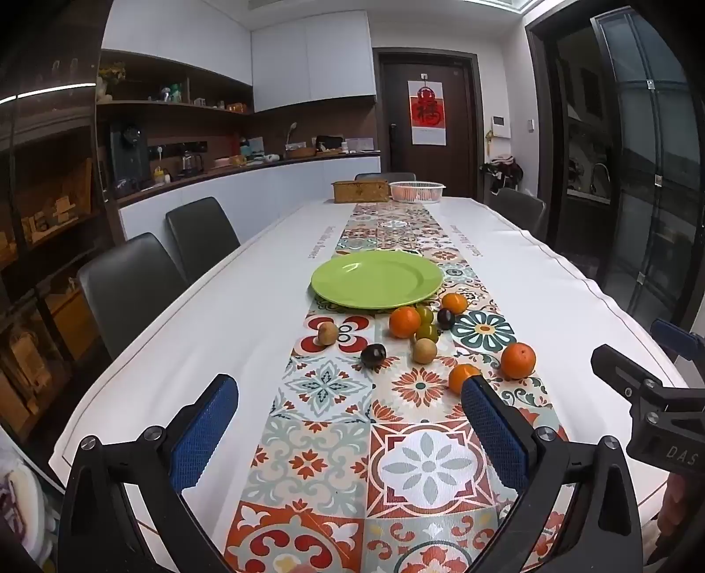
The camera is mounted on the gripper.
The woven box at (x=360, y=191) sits 116.0 centimetres from the camera.
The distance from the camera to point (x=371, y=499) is 16.1 centimetres.
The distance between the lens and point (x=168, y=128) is 119.6 centimetres.
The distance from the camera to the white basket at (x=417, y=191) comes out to 111.0 centimetres.
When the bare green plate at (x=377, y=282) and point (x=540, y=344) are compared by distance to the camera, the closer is point (x=540, y=344).
